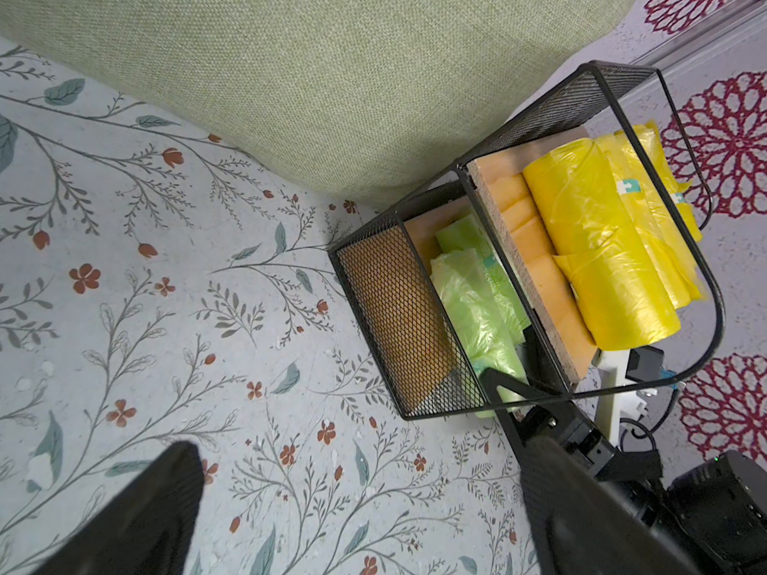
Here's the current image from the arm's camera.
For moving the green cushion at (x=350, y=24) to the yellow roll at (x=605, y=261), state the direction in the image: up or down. down
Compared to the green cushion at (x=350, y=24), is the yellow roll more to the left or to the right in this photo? right
